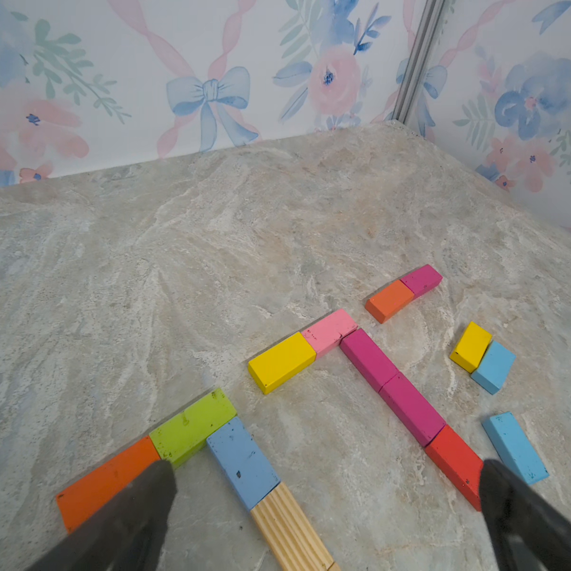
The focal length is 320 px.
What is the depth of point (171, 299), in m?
0.34
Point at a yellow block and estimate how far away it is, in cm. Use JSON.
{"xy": [288, 358], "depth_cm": 30.9}
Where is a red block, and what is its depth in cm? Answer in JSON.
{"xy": [459, 462], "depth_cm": 27.7}
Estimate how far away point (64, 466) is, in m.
0.23
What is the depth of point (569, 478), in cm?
30.2
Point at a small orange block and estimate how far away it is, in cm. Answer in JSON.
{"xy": [85, 496], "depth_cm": 21.5}
